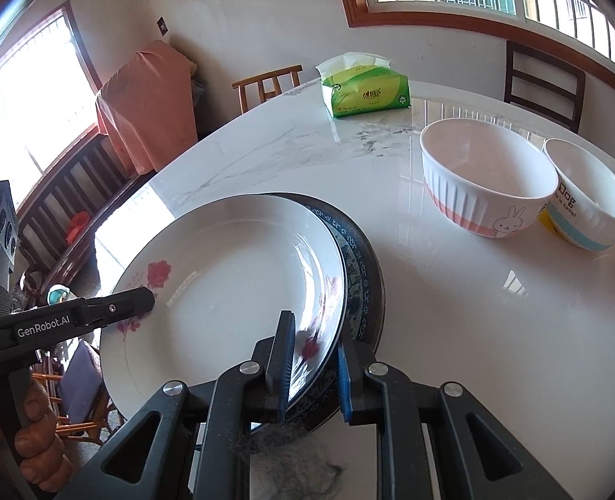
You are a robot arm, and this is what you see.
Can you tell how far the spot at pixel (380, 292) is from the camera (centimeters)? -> 12.9
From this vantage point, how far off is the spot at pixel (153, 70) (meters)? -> 1.301
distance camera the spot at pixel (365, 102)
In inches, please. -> 12.8
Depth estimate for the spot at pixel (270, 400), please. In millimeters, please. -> 64
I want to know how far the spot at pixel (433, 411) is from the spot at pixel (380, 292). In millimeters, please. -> 75
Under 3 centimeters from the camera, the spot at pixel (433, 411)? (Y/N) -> N
